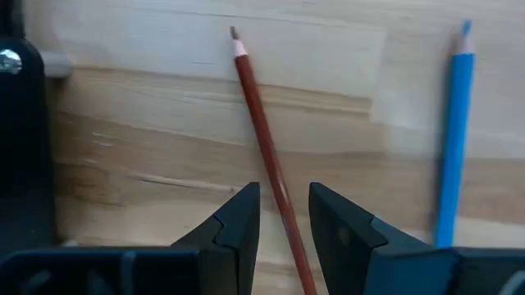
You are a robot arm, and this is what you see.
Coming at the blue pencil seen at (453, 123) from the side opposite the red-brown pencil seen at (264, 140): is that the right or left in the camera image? right
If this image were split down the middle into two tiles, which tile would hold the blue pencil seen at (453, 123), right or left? right
